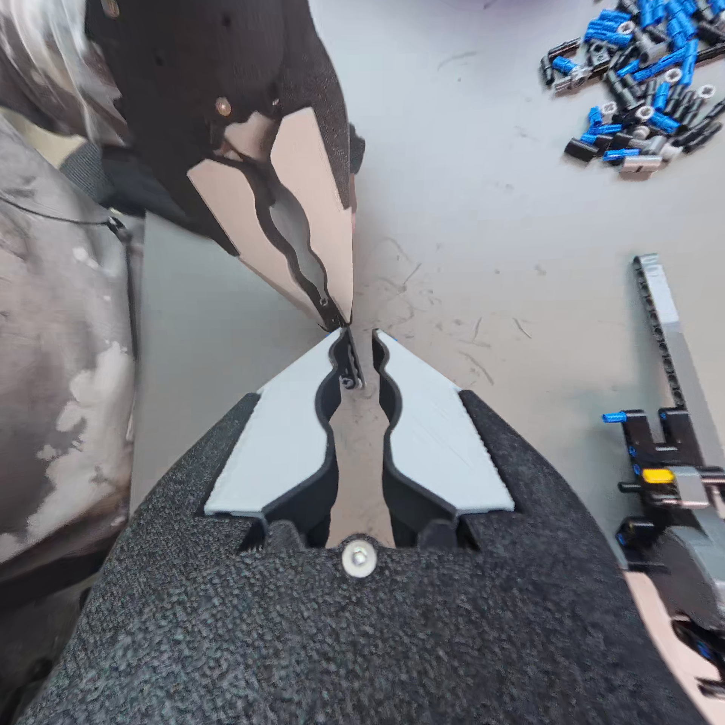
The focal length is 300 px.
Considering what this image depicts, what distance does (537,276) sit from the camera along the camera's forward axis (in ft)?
0.59

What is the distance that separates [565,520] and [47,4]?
0.39 metres

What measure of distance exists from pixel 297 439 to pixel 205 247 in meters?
0.24

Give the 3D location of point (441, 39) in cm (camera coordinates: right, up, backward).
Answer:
(5.4, 22.0, -20.7)

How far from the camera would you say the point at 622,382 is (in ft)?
0.53

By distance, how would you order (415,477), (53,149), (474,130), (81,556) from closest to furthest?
(415,477) < (474,130) < (81,556) < (53,149)

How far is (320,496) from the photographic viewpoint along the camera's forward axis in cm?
7.1

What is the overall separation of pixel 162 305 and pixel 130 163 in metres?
0.12

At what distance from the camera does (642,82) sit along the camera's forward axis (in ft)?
0.56

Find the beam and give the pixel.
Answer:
(351, 361)

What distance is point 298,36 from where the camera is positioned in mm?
114

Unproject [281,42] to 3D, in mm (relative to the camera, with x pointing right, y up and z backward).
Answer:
(-30, 118, -112)

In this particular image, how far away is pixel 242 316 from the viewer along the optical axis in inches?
9.33

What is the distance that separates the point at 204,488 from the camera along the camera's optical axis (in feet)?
0.22

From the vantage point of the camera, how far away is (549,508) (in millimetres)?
64

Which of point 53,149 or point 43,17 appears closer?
point 43,17

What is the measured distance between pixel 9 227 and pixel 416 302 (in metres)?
0.28

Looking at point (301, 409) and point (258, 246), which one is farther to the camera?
point (258, 246)
